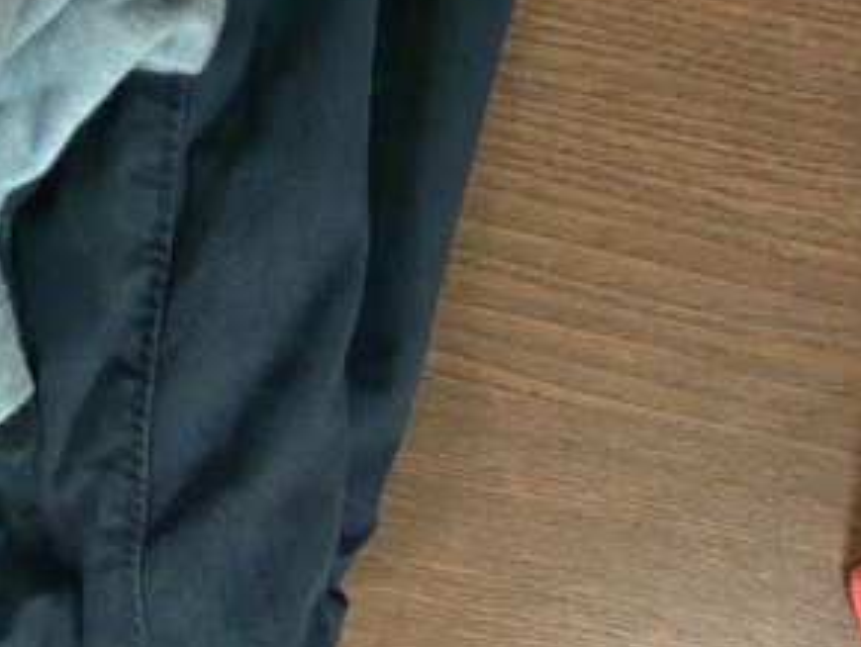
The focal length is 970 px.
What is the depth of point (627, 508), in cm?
22.5
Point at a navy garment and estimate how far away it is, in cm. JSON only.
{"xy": [114, 568], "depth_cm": 18.2}
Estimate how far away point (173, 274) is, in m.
0.172
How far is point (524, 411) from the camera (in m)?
0.220
